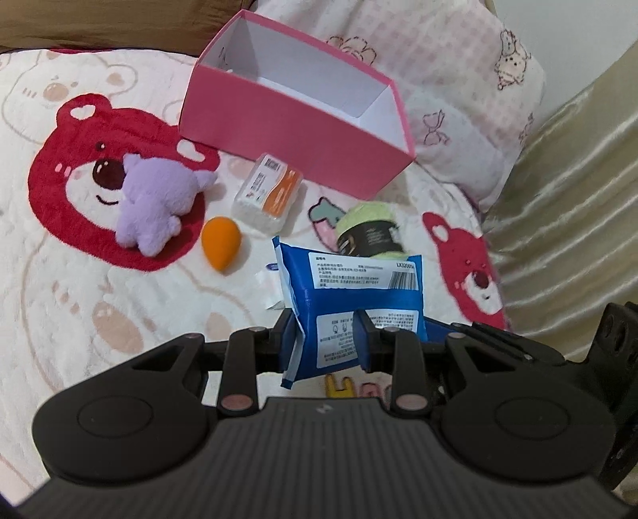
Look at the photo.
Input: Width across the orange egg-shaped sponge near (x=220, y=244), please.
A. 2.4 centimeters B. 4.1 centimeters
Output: B
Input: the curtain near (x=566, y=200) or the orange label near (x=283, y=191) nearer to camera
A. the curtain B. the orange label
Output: B
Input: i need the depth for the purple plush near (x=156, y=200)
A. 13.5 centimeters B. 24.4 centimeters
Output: B
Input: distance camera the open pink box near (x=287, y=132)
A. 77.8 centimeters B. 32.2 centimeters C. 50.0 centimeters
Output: B
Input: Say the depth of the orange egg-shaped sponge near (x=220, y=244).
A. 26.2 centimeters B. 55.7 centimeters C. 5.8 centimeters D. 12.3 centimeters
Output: A
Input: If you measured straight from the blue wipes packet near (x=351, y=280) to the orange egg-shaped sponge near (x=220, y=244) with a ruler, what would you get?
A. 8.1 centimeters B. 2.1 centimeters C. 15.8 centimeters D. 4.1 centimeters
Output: C
